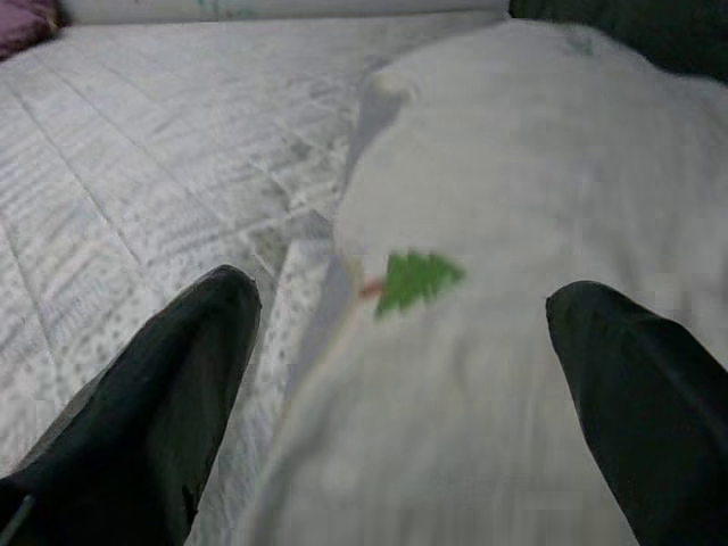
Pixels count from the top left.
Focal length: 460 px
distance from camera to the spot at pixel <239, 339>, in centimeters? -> 9.2 centimeters
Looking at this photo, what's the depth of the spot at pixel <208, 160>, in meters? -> 0.642 meters
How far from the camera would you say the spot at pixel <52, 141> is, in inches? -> 28.5 inches
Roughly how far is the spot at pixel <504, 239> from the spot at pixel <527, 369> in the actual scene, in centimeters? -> 6.6 centimeters
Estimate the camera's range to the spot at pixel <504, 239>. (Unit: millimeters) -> 226 millimeters
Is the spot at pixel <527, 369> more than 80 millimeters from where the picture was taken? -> Yes
